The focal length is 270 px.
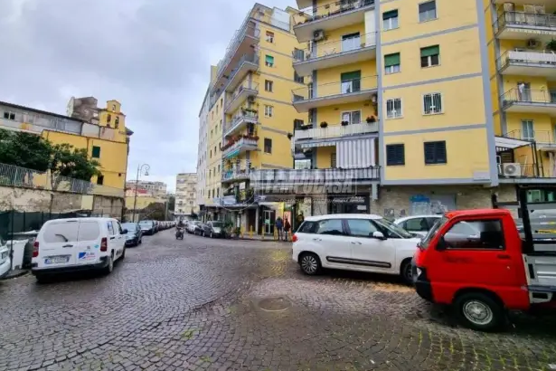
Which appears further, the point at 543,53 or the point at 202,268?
the point at 543,53

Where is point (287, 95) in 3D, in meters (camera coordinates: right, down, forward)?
(1.08, -10.73, 32.51)

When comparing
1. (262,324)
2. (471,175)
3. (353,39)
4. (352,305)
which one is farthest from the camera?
(353,39)

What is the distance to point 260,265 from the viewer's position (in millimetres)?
9945

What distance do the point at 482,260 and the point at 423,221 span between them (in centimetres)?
526

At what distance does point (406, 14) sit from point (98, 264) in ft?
72.8

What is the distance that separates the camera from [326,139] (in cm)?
2024

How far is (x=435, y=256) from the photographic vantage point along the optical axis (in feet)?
15.8

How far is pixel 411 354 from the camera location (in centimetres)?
366

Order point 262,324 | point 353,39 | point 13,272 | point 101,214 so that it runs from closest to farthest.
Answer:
point 262,324
point 13,272
point 353,39
point 101,214

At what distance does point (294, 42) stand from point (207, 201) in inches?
997

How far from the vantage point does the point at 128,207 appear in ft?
240

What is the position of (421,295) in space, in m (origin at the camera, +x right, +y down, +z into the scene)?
(2.57, 1.96, 4.88)

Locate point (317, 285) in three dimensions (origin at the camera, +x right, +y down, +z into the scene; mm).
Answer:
(1031, 2584, 7074)

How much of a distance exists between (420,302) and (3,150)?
27.3 metres

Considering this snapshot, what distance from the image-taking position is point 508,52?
742 inches

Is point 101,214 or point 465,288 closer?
point 465,288

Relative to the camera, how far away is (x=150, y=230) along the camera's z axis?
30.9 metres

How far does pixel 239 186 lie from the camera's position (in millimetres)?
30883

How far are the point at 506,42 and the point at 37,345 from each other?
28.8 m

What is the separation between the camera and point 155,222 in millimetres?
39136

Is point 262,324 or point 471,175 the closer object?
point 262,324

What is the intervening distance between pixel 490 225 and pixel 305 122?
30058 millimetres
